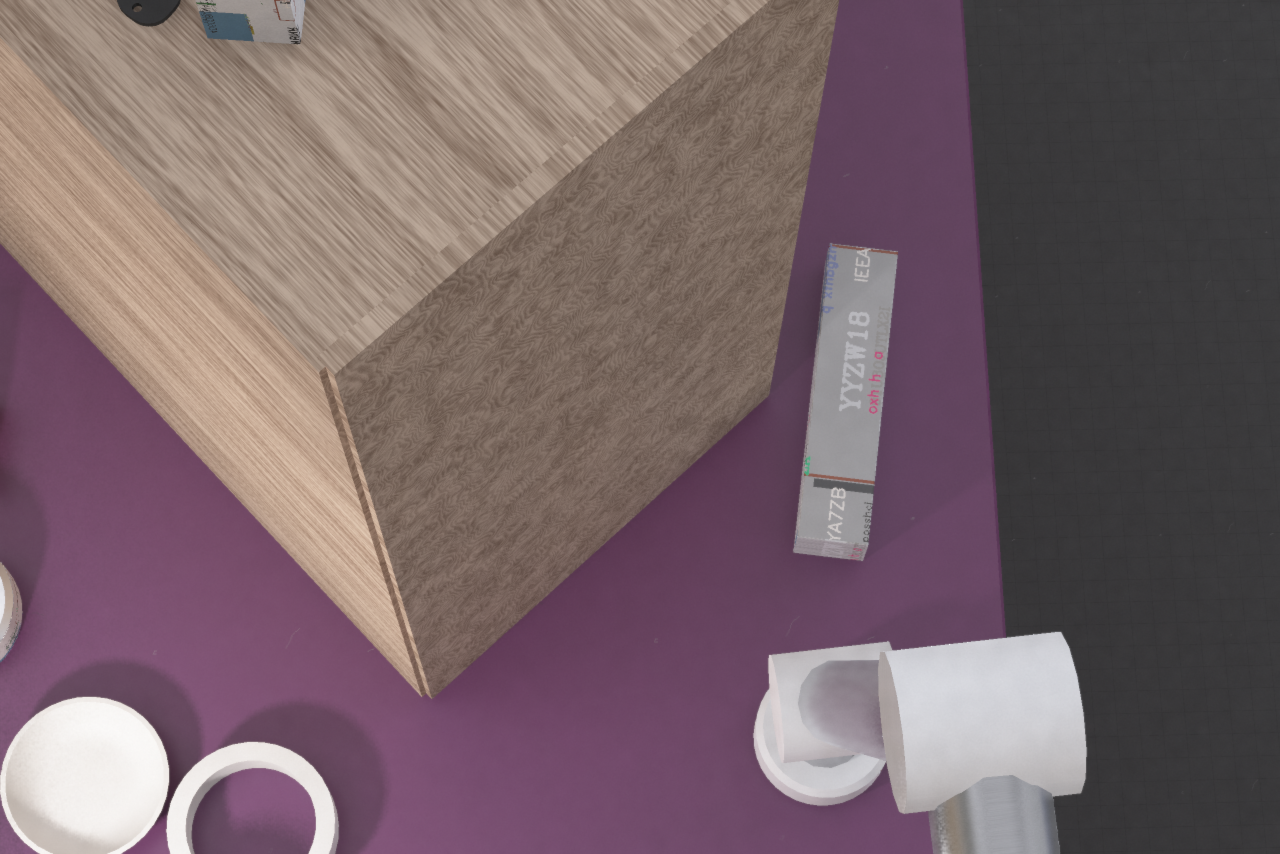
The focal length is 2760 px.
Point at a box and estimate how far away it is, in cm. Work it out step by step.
Pixel: (846, 403)
Endpoints: (829, 556), (863, 247)
Apparent size = √((863 − 829)² + (556 − 247)²) = 311 px
Real size ≈ 19.4 cm
Depth = focal length × real size ÷ apparent size = 2760 × 19.4 ÷ 311 = 172.2 cm
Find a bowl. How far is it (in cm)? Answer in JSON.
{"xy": [84, 778], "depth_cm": 163.2}
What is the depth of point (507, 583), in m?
1.566
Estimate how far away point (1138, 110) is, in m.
2.676
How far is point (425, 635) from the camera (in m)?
1.513
